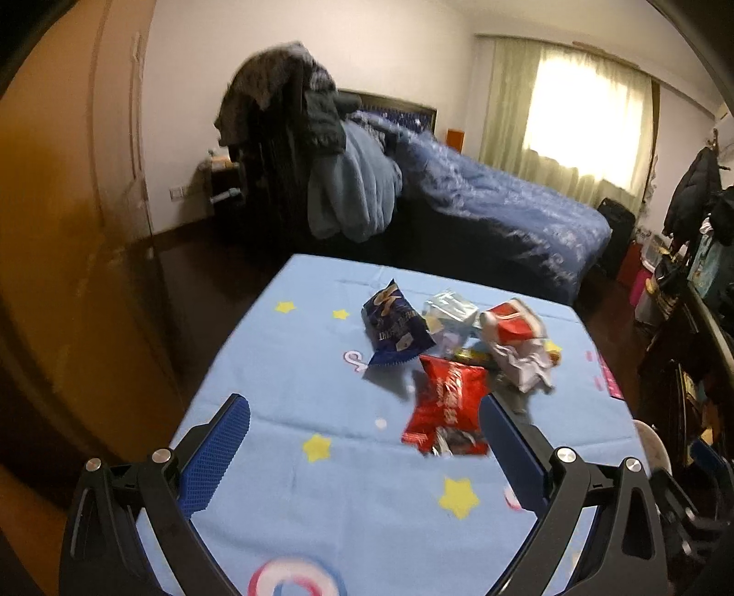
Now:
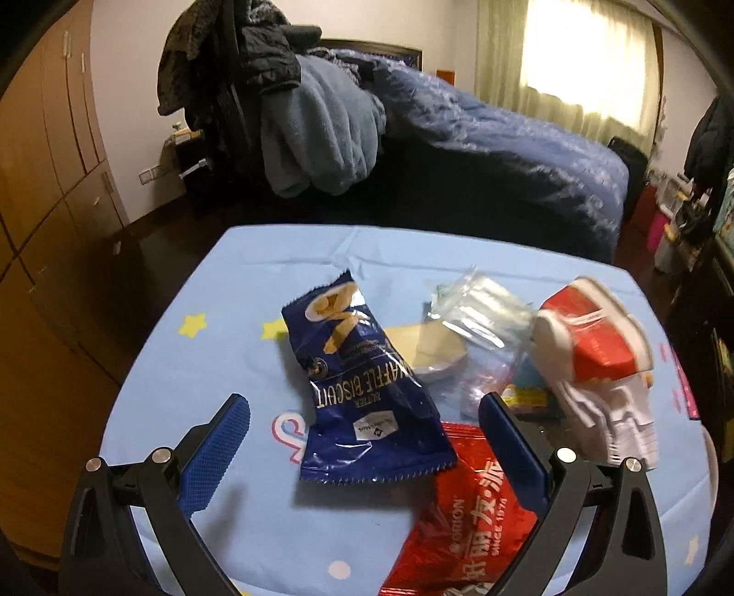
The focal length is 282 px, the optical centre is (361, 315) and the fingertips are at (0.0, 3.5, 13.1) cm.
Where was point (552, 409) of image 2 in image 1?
[491, 363]
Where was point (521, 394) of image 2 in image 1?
[473, 352]
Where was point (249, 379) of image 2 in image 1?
[328, 336]
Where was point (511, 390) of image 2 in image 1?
[468, 350]
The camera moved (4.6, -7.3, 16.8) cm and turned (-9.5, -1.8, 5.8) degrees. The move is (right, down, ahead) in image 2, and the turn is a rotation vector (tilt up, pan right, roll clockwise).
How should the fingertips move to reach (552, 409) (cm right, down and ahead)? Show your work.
Same point in image 1: (491, 363)
Lens distortion: too large to triangulate
Depth ~ 14.7 cm
Right of the camera ~ 12.5 cm
Down from the camera ~ 6.2 cm
Offset = (right, down, depth) - fingertips = (12.5, 6.2, 14.7) - (0.0, 3.5, 13.1) = (12.5, 2.7, 1.6) cm
Between the fingers? no
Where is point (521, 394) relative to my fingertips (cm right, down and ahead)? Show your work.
Same point in image 1: (473, 352)
Lens distortion: too large to triangulate
Depth ~ 15.6 cm
Right of the camera ~ 10.3 cm
Down from the camera ~ 5.1 cm
Offset = (right, down, depth) - fingertips = (10.3, 5.1, 15.6) - (0.0, 3.5, 13.1) = (10.3, 1.6, 2.5) cm
Between the fingers? no
